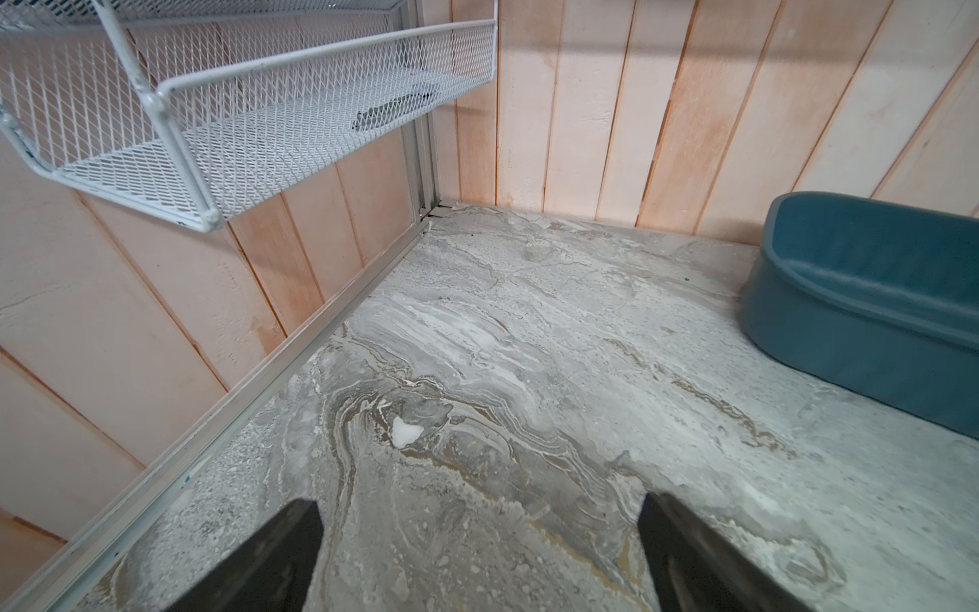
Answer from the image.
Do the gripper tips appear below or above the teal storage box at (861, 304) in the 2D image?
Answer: below
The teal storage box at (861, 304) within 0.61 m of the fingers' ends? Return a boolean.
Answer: true
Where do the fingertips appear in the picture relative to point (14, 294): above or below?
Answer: below
